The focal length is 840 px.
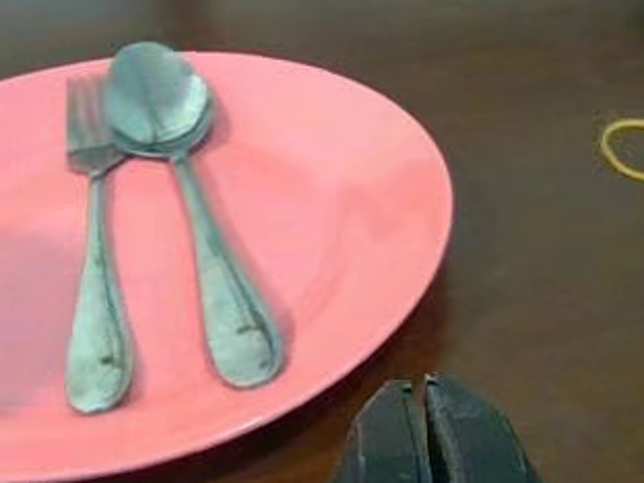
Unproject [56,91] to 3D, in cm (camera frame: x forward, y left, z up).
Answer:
(32.8, 10.4, 5.8)

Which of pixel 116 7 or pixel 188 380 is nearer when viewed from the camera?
pixel 188 380

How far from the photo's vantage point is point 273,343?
220mm

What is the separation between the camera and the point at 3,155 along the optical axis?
307mm

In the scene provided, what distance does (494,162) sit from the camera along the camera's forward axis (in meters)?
0.305

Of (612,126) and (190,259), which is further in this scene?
(612,126)

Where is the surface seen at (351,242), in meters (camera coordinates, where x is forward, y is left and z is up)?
(0.256, -0.009, -0.001)

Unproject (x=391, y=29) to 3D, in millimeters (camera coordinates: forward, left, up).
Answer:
(409, -34, 103)

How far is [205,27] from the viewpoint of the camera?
1.395 feet

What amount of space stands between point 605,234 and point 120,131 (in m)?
0.175

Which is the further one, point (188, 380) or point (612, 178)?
point (612, 178)

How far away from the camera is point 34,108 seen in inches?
12.64

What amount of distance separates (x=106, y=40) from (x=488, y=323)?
0.272m

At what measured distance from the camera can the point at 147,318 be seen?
0.240 m

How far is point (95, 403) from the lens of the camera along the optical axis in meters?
0.212

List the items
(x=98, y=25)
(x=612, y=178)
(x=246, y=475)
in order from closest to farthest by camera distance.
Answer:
1. (x=246, y=475)
2. (x=612, y=178)
3. (x=98, y=25)

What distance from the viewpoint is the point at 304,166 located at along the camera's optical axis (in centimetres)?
29.5

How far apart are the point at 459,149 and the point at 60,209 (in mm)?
147

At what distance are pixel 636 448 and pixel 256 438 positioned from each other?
3.75 inches

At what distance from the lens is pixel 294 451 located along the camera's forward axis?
0.204 metres

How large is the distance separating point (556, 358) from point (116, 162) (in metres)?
0.170

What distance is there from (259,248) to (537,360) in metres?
0.093

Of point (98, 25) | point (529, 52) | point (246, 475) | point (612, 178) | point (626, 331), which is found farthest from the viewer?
point (98, 25)
